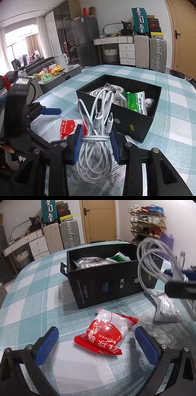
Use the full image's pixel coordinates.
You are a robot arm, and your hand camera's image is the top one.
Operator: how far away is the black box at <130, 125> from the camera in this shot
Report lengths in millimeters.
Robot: It's roughly 154 millimeters from the lens.
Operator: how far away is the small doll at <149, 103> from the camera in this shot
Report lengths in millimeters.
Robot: It's roughly 207 millimeters from the lens.
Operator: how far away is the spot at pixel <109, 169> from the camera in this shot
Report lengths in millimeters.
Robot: It's roughly 90 millimeters from the lens.
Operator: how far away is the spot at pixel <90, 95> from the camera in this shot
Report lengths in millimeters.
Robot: It's roughly 188 millimeters from the lens.
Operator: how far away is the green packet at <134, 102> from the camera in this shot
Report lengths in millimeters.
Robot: It's roughly 196 millimeters from the lens.
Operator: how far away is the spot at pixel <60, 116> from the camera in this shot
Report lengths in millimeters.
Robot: It's roughly 257 millimeters from the lens.
